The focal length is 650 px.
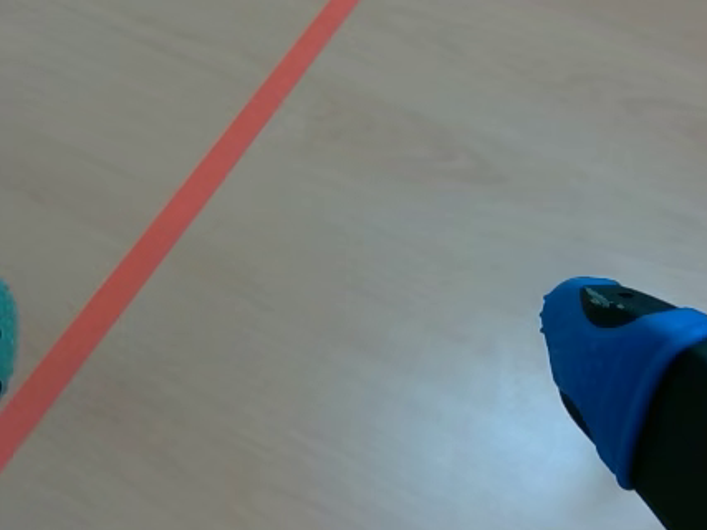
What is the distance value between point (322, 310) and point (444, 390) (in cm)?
7.9

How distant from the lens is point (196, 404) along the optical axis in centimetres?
32.8

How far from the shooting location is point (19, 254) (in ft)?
1.21

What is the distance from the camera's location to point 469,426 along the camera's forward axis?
0.33m

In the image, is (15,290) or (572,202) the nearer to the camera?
(15,290)

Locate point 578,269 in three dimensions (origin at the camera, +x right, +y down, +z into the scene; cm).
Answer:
(13.3, 0.3, 38.6)

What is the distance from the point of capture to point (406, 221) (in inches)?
15.59

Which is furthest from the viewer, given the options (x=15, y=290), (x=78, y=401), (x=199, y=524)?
(x=15, y=290)

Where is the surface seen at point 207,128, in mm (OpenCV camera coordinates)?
(-96, -89, 426)

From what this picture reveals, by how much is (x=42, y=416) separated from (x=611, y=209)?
1.147 feet

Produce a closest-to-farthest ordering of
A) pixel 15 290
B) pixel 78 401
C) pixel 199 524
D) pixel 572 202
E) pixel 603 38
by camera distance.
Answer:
pixel 199 524, pixel 78 401, pixel 15 290, pixel 572 202, pixel 603 38

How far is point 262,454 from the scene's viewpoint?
31.7 centimetres

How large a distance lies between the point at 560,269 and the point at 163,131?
0.27 metres

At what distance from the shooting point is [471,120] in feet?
1.45

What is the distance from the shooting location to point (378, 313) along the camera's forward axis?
36.2 cm

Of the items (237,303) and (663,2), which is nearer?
(237,303)

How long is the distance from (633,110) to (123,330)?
0.37 metres

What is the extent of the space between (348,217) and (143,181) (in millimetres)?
129

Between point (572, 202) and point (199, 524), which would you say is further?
point (572, 202)

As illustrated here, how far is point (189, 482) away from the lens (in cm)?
30.7

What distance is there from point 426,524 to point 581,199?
0.23 meters

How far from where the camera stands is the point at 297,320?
0.36m

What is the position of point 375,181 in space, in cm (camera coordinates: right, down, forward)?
(1.3, -5.2, 41.0)
